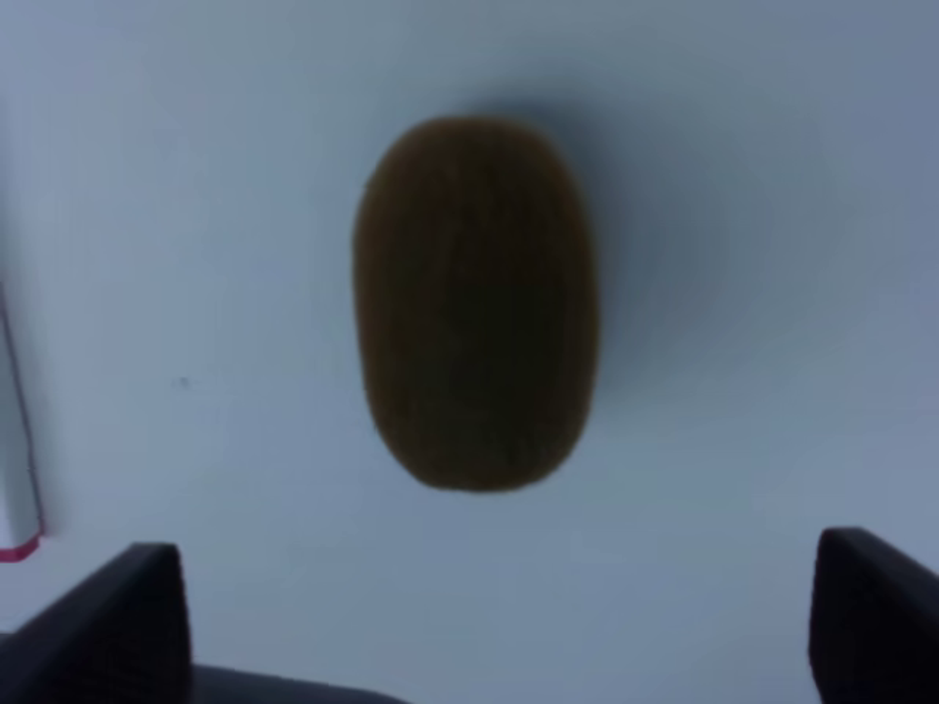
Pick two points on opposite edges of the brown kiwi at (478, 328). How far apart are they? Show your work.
Actual size: about 8.1 cm
Opposite edges: (464, 116), (489, 490)
Size in the image = sqrt((489 - 464)^2 + (490 - 116)^2) = 375 px
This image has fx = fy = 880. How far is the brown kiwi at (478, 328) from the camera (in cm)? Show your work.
Distance from the camera = focal length * actual size / size in the image = 880 * 8.1 / 375 = 19.0 cm
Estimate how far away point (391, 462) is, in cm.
24.4
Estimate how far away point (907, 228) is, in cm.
20.3
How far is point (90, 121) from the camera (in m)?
0.227
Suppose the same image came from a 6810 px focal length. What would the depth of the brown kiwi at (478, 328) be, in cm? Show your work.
Distance from the camera = focal length * actual size / size in the image = 6810 * 8.1 / 375 = 147.1 cm
